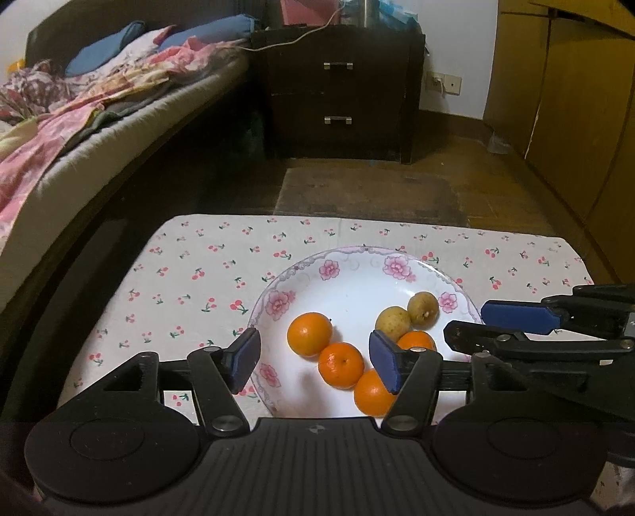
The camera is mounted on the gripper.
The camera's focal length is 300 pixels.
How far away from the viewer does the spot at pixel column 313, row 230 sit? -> 0.342 m
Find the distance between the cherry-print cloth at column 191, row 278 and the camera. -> 0.297 m
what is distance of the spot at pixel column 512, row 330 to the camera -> 0.123 m
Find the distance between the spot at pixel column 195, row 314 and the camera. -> 0.264 m
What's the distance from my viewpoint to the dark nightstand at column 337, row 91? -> 0.852 m
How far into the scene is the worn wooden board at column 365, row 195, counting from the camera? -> 0.424 m
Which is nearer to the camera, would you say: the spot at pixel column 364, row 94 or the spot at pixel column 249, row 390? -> the spot at pixel column 249, row 390
